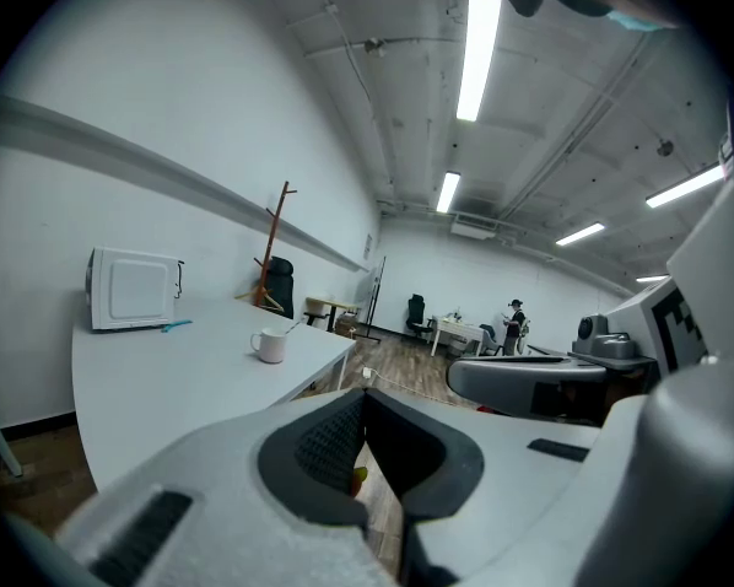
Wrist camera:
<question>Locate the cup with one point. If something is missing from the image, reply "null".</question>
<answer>(269,344)</answer>
